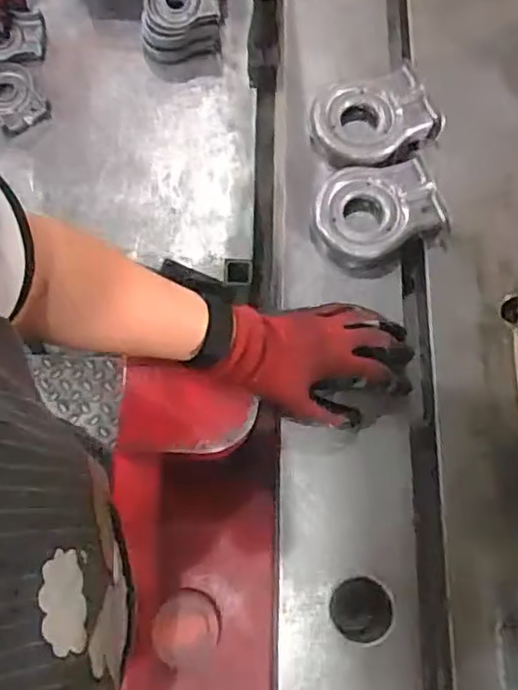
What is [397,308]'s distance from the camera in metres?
0.633

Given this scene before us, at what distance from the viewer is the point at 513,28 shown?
2.396 feet

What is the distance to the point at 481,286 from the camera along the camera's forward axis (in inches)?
24.45

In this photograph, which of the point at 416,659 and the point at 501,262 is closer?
the point at 416,659

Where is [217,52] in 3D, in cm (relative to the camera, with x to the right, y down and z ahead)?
(-7.4, -51.9, 113.0)

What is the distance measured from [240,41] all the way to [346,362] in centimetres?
82.3

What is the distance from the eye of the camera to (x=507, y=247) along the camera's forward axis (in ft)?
2.184

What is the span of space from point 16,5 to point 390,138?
0.838 m

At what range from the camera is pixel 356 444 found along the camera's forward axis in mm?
581

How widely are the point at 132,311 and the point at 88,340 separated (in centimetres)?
3.7

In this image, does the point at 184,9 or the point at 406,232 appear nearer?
the point at 406,232

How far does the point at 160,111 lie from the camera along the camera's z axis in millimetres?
1114

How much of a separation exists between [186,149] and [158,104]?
0.387ft

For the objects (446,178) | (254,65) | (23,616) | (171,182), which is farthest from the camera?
(171,182)

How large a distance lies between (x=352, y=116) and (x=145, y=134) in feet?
1.692

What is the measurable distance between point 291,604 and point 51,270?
339 mm

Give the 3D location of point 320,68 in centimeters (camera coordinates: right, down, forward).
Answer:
(7.1, -32.3, 74.9)

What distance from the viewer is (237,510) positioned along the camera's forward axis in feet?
2.010

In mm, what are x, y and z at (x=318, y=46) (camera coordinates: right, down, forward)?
(69, -347, 745)

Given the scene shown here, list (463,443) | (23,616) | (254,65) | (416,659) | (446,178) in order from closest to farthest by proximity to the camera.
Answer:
1. (23,616)
2. (416,659)
3. (463,443)
4. (446,178)
5. (254,65)

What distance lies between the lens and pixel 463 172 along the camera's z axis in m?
0.698

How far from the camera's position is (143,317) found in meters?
0.460

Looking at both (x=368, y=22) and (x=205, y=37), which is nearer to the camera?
(x=368, y=22)
